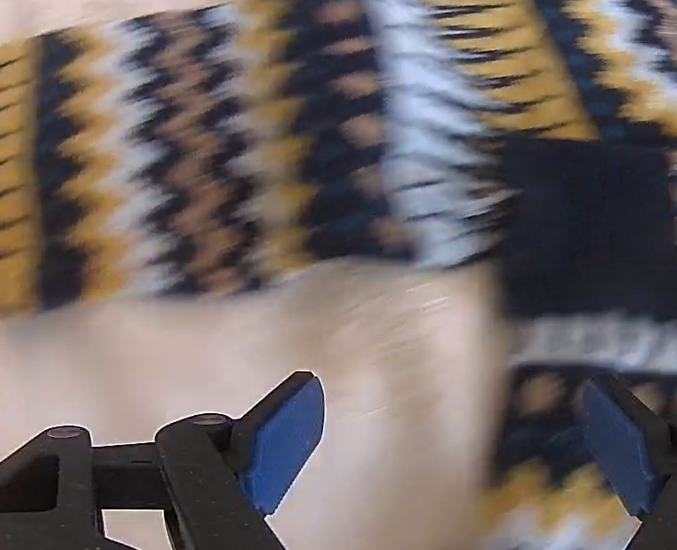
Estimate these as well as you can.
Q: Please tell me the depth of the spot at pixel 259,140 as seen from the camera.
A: 8.8 inches
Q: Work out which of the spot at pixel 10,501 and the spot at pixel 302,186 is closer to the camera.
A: the spot at pixel 10,501
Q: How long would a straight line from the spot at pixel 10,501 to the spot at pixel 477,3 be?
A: 10.0 inches
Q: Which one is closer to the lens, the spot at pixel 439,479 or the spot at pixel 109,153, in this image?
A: the spot at pixel 439,479
